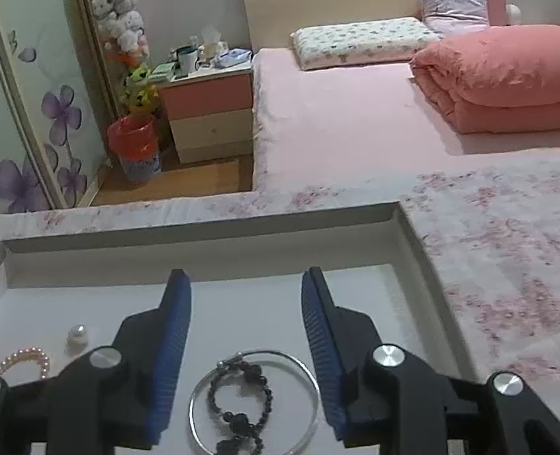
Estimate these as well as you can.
the point at column 192, row 129 depth from viewpoint (centimeters) ... 197
farthest of the point at column 274, row 38 and the point at column 292, row 308 ... point at column 274, row 38
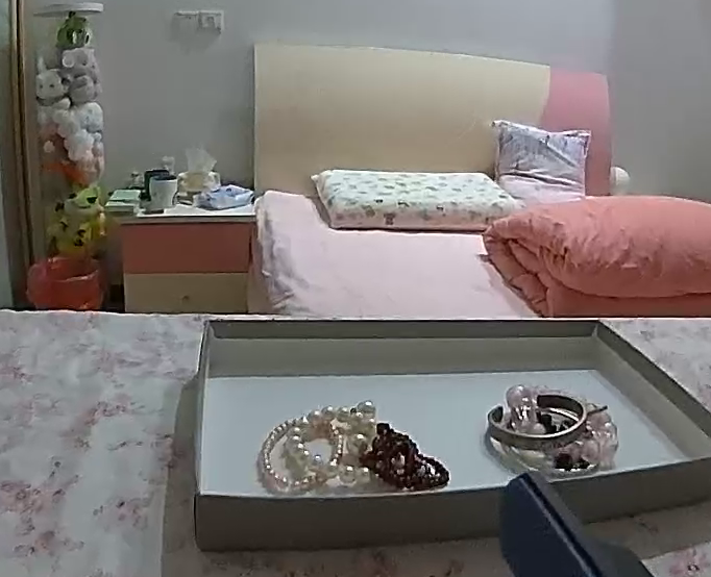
the point at column 459, row 247 depth from viewpoint (centimeters) ... 192
